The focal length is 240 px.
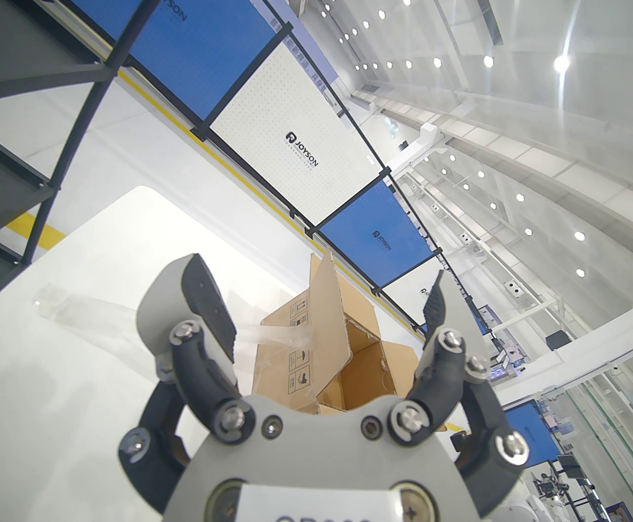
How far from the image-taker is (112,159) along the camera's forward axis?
1.232 m

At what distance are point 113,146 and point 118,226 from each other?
1.332 meters

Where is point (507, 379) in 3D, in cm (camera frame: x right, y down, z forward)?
(417.7, 267.6, 507.1)

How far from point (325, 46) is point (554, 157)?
21.133ft

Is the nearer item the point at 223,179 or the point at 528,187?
the point at 223,179

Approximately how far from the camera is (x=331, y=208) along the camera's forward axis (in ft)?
8.843

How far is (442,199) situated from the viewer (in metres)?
6.882

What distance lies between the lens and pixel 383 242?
119.50 inches

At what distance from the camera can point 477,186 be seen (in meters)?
6.642

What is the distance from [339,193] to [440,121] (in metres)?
5.582

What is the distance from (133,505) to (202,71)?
252.9 centimetres

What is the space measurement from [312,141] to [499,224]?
6828mm

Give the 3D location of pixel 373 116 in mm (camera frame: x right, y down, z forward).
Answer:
(1453, -4100, 6568)

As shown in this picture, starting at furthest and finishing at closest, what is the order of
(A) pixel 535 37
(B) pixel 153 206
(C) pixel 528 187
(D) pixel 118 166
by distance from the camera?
(C) pixel 528 187 → (A) pixel 535 37 → (D) pixel 118 166 → (B) pixel 153 206

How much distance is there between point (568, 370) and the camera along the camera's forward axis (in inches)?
173.37

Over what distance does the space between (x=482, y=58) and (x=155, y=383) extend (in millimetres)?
7261

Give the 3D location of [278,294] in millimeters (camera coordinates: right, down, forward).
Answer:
(-126, 98, 686)

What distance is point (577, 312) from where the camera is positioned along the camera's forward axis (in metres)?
5.070

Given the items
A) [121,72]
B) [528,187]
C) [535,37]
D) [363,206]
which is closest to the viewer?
[121,72]

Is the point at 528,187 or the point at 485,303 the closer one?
the point at 528,187

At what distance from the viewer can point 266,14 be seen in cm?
164.9

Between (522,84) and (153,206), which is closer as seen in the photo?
(153,206)

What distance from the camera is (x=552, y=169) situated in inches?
181.08
